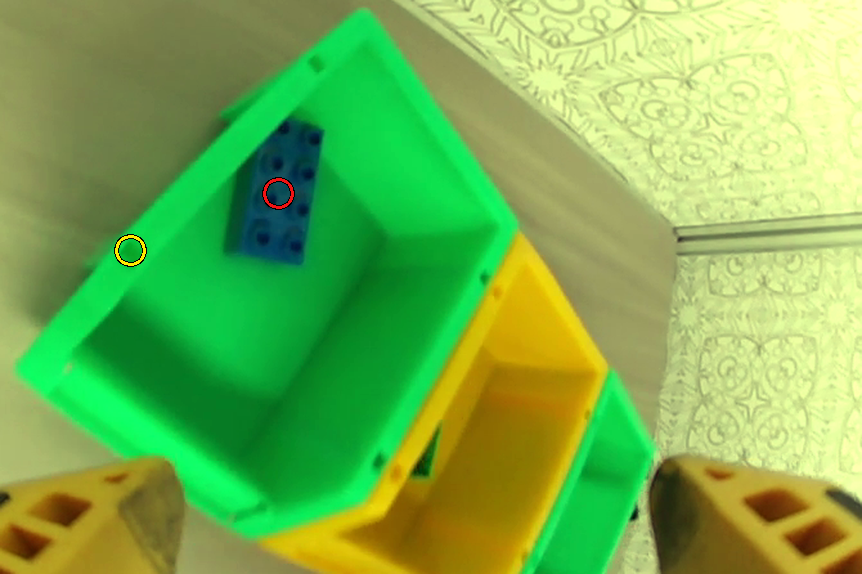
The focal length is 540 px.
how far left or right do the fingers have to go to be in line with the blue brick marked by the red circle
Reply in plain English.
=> Taken left-right from the claw, the blue brick marked by the red circle is located 2.2 inches left.
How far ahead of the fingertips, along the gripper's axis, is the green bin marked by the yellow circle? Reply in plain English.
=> The forward offset of the green bin marked by the yellow circle from the gripper's fingertips along the approach axis is 2.3 inches.
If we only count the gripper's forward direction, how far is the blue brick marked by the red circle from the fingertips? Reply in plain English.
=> In the pointing direction, the distance still to close between the jaws and the blue brick marked by the red circle is 6.0 inches.
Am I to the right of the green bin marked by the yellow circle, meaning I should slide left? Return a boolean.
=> True
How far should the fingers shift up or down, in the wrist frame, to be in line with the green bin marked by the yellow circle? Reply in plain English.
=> In the tool frame, the up-or-down offset from the tool line to the green bin marked by the yellow circle is 0.8 inches up.
